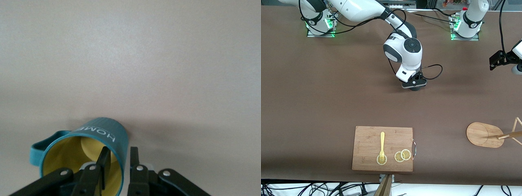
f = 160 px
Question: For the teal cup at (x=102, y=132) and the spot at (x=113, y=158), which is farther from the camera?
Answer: The spot at (x=113, y=158)

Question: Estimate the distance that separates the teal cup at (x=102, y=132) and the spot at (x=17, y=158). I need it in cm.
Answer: About 18.3 centimetres

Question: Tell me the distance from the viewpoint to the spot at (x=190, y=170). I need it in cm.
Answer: About 23.6 centimetres

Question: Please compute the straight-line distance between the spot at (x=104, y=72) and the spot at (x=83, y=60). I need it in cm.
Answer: About 3.5 centimetres

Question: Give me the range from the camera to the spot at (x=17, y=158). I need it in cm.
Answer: About 25.1 centimetres

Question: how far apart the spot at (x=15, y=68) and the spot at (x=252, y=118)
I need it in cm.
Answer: About 36.3 centimetres

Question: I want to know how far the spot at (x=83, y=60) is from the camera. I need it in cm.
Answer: About 23.4 centimetres

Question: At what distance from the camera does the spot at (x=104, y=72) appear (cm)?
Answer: About 23.3 centimetres

